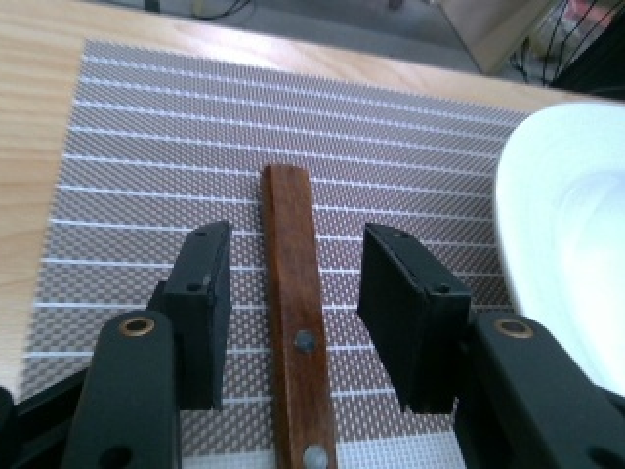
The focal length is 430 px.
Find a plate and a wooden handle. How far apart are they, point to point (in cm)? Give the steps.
Plate: at (598, 245), depth ~ 16.4 cm
Wooden handle: at (295, 294), depth ~ 10.0 cm
Difference in the image plane ~ 12.4 cm
Depth difference = 16.4 - 10.0 = 6.4 cm
Straight-line distance = sqrt(difference in the image plane**2 + depth difference**2) = sqrt(12.4**2 + 6.4**2) = 14.0 cm
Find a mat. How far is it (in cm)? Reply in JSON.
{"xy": [139, 167], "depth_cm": 14.1}
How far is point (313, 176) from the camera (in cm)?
16.0
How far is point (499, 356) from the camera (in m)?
0.062
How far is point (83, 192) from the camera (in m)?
0.130
